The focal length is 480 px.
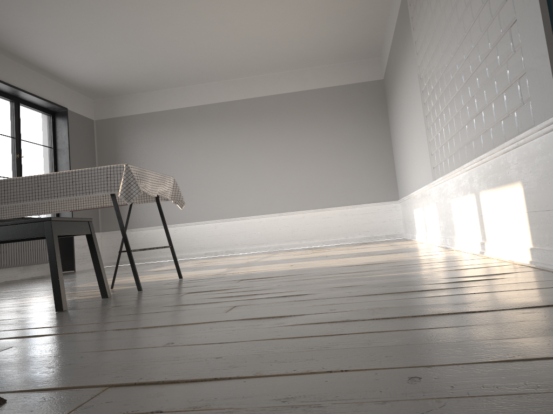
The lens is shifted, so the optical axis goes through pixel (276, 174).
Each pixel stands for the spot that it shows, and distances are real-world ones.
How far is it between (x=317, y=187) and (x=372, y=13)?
2.91 m

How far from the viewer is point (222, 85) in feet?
27.3

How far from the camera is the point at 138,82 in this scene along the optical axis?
26.2 feet

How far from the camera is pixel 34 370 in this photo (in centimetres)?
112

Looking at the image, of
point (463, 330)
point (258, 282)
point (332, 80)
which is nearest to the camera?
point (463, 330)

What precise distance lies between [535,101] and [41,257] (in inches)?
272

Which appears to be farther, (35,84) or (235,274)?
(35,84)

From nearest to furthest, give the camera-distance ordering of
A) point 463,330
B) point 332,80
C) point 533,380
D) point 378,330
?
point 533,380, point 463,330, point 378,330, point 332,80

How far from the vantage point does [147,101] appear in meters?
8.51

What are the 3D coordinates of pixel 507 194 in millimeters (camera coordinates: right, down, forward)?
(1210, 107, 2504)

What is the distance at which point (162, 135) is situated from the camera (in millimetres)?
8400

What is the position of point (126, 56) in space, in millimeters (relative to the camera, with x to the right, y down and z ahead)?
(-2156, -1696, 6850)

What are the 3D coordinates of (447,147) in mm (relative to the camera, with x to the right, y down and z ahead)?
(1306, -202, 3639)

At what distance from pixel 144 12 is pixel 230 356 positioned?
5330 mm

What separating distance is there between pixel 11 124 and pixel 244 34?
3.55m

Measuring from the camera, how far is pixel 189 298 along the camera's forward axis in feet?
7.47

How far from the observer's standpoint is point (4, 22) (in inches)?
218

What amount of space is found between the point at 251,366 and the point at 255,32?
19.6ft

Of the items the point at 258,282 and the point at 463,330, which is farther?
the point at 258,282

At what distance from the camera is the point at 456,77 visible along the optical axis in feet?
10.3

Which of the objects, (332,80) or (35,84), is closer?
(35,84)

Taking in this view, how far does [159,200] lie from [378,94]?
5152 millimetres

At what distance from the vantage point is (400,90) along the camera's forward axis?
6.02 meters
